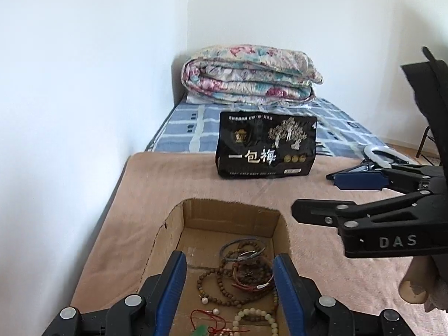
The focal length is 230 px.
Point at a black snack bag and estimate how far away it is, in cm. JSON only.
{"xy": [259, 144], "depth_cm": 48.4}
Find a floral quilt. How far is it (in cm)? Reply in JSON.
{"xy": [220, 74], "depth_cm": 98.4}
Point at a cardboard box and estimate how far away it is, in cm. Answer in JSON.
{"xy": [197, 227], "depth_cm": 37.6}
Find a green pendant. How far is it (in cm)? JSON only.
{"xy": [200, 333], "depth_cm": 23.6}
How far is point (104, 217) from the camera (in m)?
0.419
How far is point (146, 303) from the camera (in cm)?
7.6
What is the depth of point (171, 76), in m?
0.950
